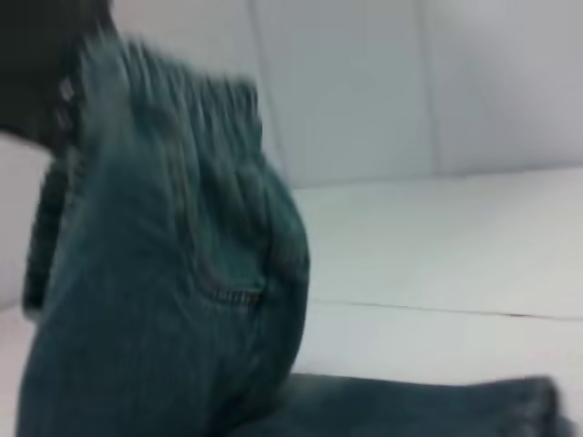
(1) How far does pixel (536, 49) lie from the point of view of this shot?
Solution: 89.1 centimetres.
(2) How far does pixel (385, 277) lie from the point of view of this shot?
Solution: 59.5 centimetres.
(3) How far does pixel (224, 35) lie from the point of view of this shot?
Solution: 109.2 centimetres.
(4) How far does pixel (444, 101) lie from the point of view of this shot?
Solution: 100.8 centimetres.
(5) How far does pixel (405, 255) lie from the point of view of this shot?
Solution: 65.7 centimetres.
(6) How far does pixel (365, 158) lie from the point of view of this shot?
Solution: 114.1 centimetres.
